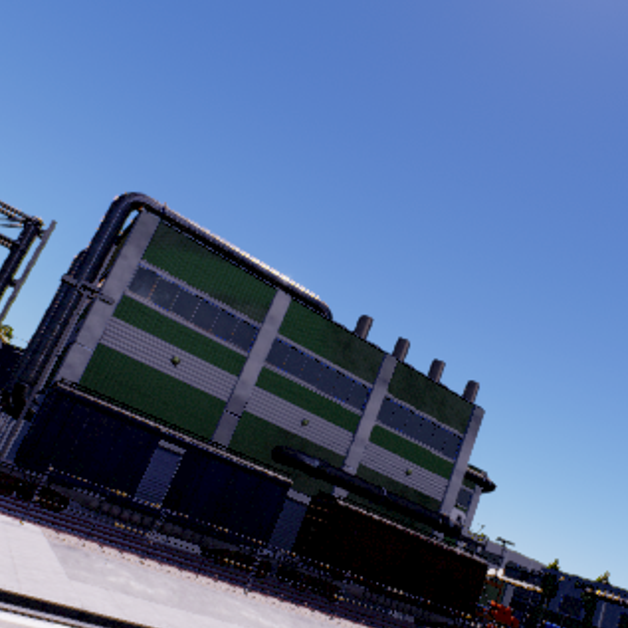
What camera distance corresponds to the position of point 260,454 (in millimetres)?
35185

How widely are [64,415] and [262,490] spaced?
9.14m

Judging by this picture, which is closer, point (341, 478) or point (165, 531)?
point (165, 531)

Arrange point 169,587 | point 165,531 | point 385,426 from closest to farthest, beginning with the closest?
point 169,587 → point 165,531 → point 385,426

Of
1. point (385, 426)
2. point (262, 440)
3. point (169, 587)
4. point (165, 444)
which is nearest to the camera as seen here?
point (169, 587)

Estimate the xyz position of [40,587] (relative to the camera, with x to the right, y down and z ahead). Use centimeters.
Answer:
(-562, 576, 1332)

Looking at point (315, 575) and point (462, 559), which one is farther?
point (462, 559)

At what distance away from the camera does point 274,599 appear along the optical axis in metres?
25.5

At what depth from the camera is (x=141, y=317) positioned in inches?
1319

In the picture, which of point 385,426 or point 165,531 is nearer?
point 165,531

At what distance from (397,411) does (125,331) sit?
16.8m

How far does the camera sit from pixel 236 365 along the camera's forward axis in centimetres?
3533

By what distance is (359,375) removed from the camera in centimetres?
3866

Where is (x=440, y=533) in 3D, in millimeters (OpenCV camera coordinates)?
(8379, 14596, 39544)

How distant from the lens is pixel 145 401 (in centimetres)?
3295

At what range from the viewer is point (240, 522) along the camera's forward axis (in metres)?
28.9

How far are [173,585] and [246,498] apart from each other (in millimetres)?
8278

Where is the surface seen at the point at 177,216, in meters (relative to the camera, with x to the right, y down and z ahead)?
(-7.03, -4.85, 35.87)

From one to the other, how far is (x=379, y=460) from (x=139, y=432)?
1627 cm

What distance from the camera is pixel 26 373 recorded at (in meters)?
31.6

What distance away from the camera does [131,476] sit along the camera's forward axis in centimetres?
2720

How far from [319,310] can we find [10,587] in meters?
27.8

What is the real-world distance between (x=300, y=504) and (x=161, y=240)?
53.5ft
